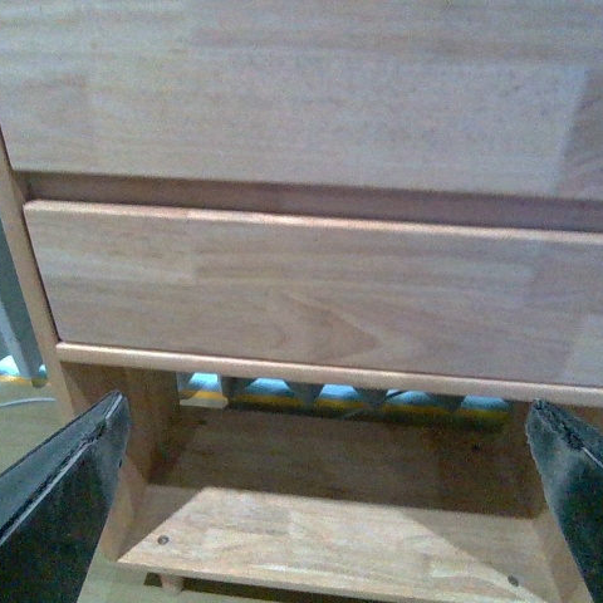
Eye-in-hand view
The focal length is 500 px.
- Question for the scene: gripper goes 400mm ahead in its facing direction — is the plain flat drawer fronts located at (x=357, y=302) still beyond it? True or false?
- false
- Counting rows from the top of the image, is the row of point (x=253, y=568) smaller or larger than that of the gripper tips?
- The row number is larger for point (x=253, y=568).
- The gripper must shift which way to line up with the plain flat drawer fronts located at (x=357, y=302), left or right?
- Easy: right.
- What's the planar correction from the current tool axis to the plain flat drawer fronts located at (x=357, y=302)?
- Shift 51mm right and 125mm down.
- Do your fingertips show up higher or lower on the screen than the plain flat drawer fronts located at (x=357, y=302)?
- The fingertips are lower in the image.
